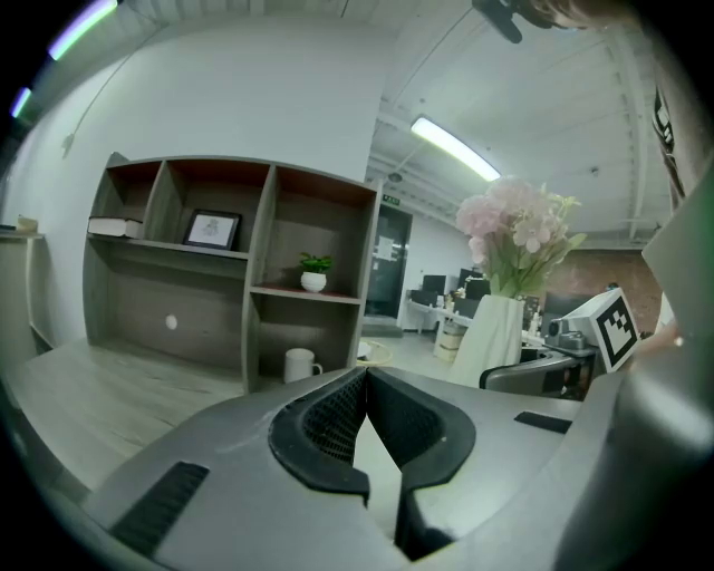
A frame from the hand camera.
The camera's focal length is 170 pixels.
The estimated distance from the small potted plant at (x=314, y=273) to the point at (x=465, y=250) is 4.58m.
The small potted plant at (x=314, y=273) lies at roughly 0.41m from the camera.
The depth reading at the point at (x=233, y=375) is 0.40m.
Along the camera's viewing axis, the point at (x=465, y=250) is 3.89m out.
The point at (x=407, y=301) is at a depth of 3.69m.
